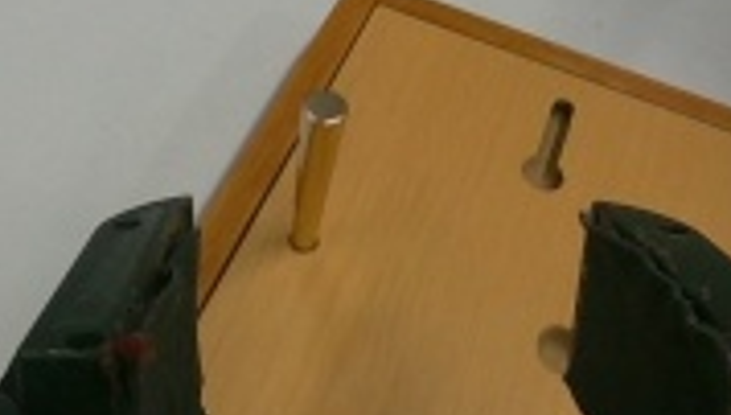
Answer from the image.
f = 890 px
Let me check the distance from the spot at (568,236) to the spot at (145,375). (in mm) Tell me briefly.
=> Going straight from the spot at (568,236) to the spot at (145,375) covers 134 millimetres.
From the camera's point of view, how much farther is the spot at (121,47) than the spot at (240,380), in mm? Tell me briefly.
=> In this image, the spot at (121,47) is behind the spot at (240,380) by roughly 75 millimetres.
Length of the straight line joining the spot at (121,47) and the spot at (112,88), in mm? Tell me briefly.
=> The spot at (121,47) and the spot at (112,88) sit about 15 millimetres from each other.
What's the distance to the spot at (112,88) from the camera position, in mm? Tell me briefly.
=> From where the picture was taken, the spot at (112,88) is about 229 millimetres away.
